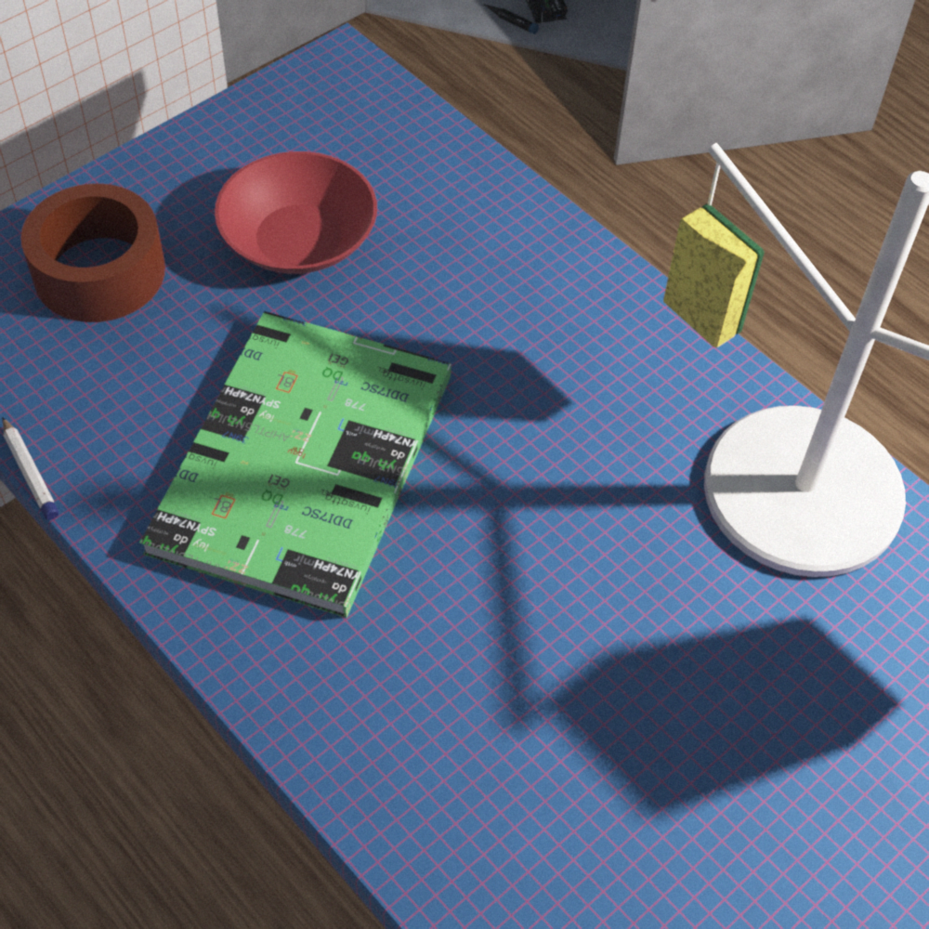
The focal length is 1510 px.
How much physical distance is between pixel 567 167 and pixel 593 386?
1198 mm

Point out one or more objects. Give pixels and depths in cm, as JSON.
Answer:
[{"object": "sponge", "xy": [712, 275], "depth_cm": 102.3}, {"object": "bowl", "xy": [296, 211], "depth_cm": 126.3}]

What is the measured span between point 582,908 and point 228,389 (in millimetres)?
462

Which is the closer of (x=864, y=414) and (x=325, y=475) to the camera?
(x=325, y=475)

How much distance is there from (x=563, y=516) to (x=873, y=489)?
22.8 centimetres

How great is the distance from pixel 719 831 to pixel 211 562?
0.388 metres

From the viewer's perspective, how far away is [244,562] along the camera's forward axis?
1.054 meters

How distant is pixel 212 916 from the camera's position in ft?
5.370

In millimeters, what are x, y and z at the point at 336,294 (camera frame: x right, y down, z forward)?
(-103, -137, 1217)

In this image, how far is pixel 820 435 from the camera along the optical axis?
3.440 feet

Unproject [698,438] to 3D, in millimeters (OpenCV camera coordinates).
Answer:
(177, -20, 1146)

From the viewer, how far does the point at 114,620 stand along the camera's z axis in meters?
1.839

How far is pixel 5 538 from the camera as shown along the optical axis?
6.237 feet

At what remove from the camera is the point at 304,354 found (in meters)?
1.161

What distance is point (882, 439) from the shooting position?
202.6cm

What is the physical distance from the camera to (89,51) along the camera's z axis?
5.060ft

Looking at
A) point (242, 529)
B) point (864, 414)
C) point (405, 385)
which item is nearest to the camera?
point (242, 529)

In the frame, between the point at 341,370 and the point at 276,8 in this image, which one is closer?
the point at 341,370
